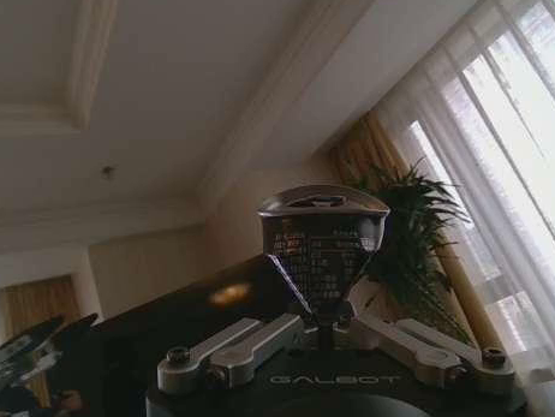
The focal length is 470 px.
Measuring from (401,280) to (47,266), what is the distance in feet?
8.669

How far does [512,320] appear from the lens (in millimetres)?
2589

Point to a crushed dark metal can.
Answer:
[322, 243]

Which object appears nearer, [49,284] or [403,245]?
[403,245]

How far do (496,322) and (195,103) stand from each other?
6.993 ft

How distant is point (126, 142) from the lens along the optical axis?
271.7 centimetres

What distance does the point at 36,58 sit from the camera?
2101 millimetres

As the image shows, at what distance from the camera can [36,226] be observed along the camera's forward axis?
10.268ft

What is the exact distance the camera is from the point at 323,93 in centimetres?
258.1

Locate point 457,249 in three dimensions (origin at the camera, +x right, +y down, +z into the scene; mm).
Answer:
(1092, 248, 2817)

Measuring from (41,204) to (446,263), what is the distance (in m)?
2.521

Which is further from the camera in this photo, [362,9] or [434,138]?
[434,138]

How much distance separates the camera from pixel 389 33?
2.280 meters

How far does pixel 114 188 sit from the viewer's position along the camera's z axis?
3163 millimetres

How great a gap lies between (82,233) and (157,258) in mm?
567

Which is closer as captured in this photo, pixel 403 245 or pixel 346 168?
pixel 403 245

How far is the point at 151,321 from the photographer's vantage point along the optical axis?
2747 mm

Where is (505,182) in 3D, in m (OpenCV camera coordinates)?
(1.243, -0.144, 2.510)
